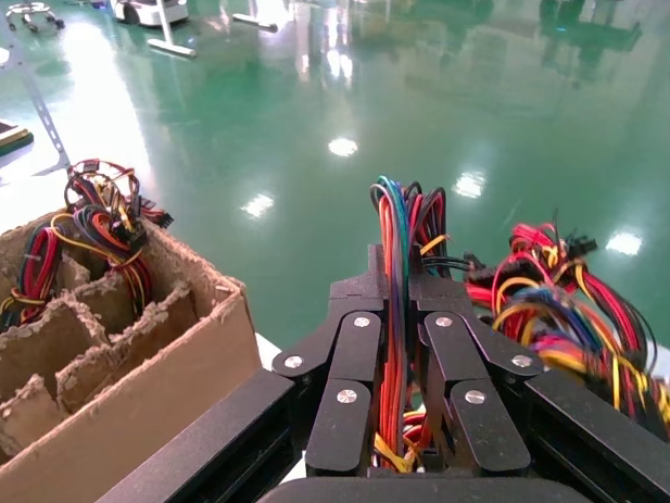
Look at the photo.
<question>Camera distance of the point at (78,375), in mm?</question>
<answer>410mm</answer>
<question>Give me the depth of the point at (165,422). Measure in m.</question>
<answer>0.40m</answer>
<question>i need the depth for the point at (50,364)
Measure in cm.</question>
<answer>47cm</answer>
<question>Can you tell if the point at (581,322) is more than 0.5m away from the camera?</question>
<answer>No</answer>
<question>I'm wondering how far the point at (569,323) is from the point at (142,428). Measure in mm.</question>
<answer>333mm</answer>
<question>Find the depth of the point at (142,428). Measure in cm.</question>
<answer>39cm</answer>
